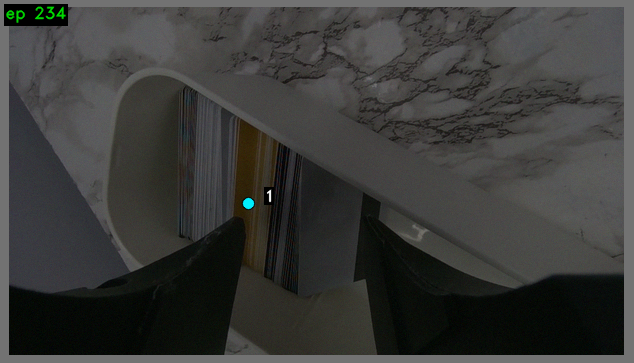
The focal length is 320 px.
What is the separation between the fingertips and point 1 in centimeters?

That's about 3.3cm.

